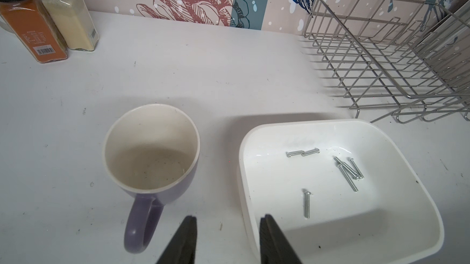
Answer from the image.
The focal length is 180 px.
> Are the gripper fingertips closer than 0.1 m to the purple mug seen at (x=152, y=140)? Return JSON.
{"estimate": false}
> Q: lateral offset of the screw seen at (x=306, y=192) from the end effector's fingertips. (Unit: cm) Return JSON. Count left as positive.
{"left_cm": -11.5}
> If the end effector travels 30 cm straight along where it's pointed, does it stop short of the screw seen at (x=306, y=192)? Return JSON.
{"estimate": false}
